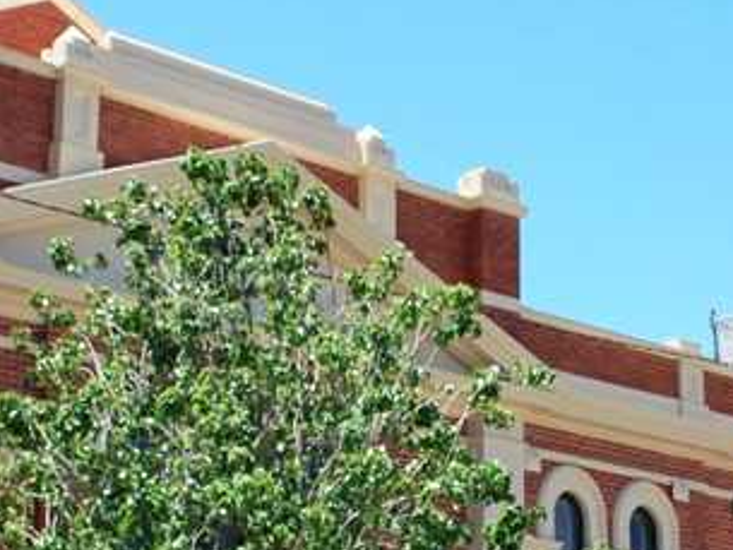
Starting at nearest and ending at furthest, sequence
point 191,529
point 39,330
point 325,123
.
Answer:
point 191,529 → point 39,330 → point 325,123

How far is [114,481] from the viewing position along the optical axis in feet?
51.1

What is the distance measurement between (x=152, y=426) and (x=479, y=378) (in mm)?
2308

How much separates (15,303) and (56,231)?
0.79m

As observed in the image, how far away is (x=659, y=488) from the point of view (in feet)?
87.3

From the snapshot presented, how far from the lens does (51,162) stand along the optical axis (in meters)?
21.5

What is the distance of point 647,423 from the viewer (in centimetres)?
2639

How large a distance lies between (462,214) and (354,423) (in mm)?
9998

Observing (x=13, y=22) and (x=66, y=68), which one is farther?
(x=13, y=22)

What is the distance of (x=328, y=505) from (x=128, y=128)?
8.01 metres

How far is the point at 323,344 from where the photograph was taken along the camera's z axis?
16.0 metres

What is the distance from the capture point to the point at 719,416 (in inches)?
1084

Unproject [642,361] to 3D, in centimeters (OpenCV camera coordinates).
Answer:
(317, 99, 2697)

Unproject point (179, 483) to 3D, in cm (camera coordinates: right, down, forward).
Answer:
(-122, 136, 1519)

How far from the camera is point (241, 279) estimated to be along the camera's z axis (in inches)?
660

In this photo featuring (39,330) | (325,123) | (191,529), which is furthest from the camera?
(325,123)

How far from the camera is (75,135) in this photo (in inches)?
853

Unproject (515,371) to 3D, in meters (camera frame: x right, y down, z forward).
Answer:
(1.11, 0.71, 17.47)

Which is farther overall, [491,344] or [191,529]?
[491,344]

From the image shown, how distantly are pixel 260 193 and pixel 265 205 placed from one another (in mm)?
549

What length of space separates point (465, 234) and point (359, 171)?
5.92ft

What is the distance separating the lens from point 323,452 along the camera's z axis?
16.1 m

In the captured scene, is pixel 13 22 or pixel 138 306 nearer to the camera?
pixel 138 306
